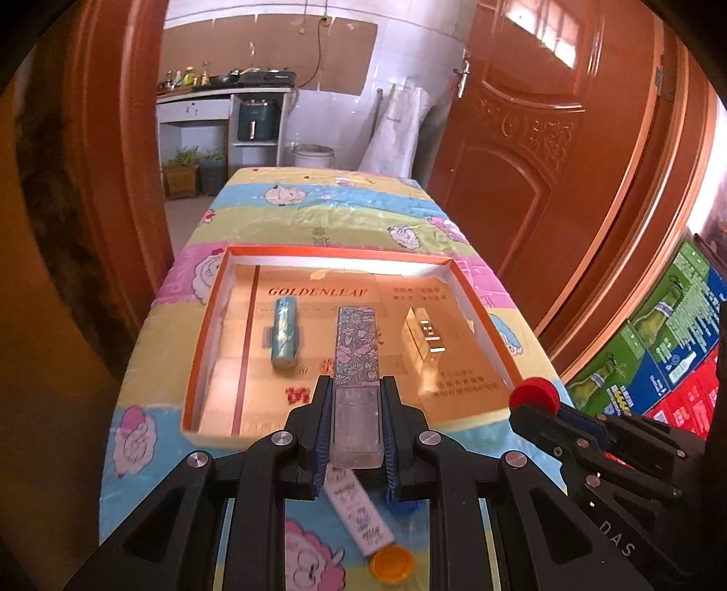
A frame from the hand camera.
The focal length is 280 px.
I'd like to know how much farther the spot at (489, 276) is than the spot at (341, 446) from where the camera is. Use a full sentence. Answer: Along the optical axis, the spot at (489, 276) is offset behind the spot at (341, 446) by 32.4 cm.
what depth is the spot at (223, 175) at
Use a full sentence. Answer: The spot at (223, 175) lies at roughly 151.2 cm from the camera.
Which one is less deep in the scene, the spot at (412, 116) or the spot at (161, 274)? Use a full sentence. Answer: Depth-wise, of the spot at (412, 116) and the spot at (161, 274), the nearer is the spot at (161, 274).
